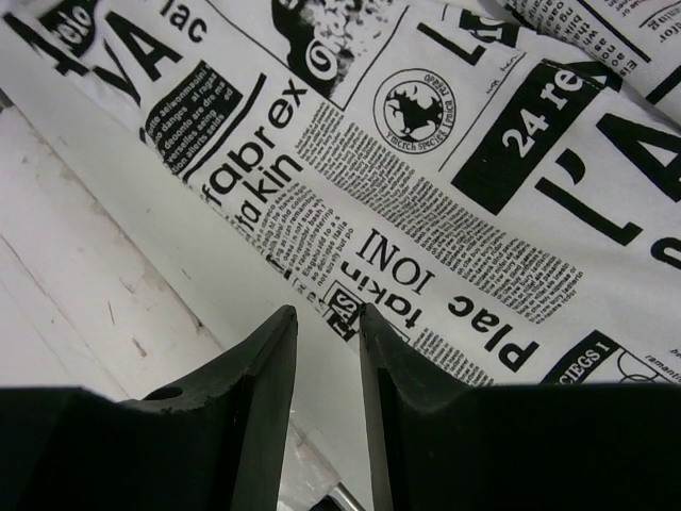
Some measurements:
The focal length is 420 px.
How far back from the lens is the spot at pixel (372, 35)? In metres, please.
0.247
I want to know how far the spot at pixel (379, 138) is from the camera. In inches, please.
9.9
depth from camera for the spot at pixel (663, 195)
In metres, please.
0.204
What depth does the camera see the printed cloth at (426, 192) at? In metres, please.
0.246
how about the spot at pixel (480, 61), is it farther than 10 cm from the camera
yep
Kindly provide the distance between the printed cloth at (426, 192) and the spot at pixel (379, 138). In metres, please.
0.043
